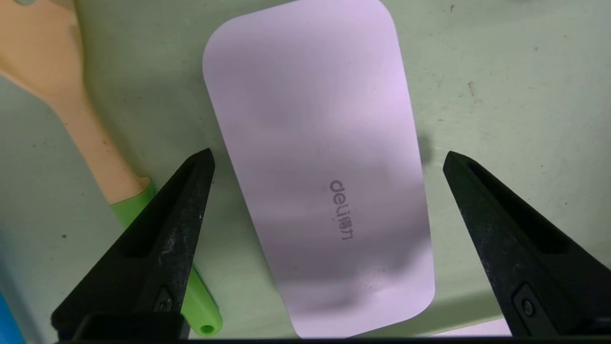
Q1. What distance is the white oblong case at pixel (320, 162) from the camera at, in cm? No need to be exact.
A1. 10 cm

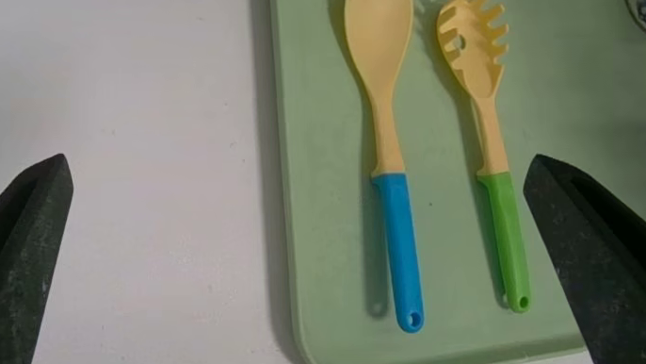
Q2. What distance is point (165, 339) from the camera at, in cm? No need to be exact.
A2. 26 cm

